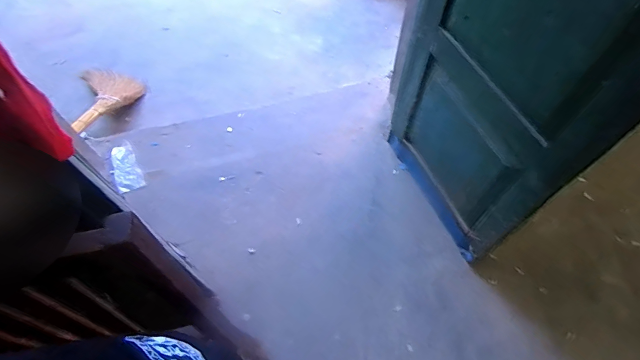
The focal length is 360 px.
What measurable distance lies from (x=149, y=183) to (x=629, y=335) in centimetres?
160.9

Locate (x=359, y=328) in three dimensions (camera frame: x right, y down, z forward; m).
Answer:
(0.116, 0.441, 1.073)

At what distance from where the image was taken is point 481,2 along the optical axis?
0.745m

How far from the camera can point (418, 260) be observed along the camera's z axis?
1.186 meters

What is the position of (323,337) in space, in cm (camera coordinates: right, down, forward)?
(1.1, 45.9, 105.2)

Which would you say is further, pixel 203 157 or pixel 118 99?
pixel 118 99

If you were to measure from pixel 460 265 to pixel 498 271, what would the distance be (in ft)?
0.366

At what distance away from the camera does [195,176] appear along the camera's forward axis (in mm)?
1360

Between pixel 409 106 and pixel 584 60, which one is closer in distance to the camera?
pixel 584 60

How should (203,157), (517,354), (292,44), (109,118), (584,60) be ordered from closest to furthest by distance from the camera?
(584,60)
(517,354)
(203,157)
(109,118)
(292,44)

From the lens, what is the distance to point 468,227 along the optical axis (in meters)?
1.113

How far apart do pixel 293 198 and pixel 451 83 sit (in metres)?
0.669

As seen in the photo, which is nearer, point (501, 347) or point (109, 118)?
point (501, 347)

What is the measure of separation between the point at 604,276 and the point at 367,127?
0.933 metres

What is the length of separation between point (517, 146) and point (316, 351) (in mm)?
762

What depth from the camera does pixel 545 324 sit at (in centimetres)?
106.7

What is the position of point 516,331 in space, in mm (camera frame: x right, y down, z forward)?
(586, 451, 1076)

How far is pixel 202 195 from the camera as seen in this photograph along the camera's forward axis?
133.1cm

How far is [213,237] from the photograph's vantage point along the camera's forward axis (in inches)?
49.25

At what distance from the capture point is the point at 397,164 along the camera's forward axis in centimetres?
135.9

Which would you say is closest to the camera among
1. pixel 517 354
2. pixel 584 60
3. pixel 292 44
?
pixel 584 60

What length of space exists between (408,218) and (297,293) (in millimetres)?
464

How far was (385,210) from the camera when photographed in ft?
4.236
